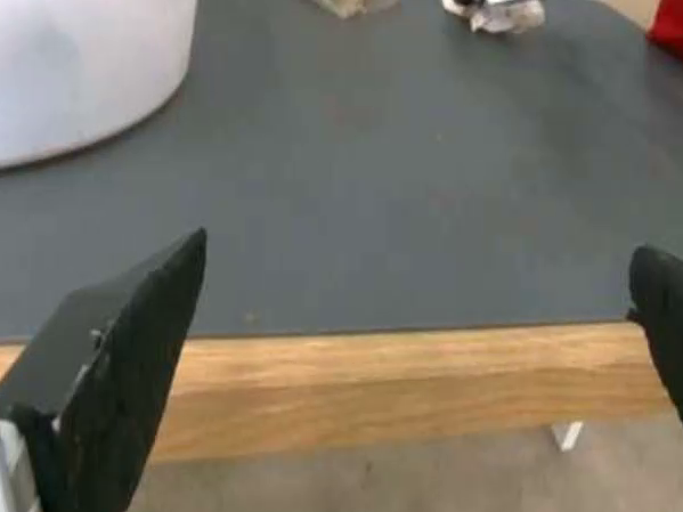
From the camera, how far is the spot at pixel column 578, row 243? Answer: The depth of the spot at pixel column 578, row 243 is 23.3 centimeters.
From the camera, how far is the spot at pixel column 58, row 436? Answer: The depth of the spot at pixel column 58, row 436 is 7.7 centimeters.
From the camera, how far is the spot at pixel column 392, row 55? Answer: The depth of the spot at pixel column 392, row 55 is 35.4 centimeters.
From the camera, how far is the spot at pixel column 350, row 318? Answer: The depth of the spot at pixel column 350, row 318 is 18.1 centimeters.
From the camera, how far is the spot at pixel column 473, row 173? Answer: The depth of the spot at pixel column 473, row 173 is 26.1 centimeters.
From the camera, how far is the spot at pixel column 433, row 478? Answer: The depth of the spot at pixel column 433, row 478 is 109.6 centimeters.
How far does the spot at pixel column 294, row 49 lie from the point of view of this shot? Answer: The distance from the camera to the spot at pixel column 294, row 49 is 33.4 centimeters.
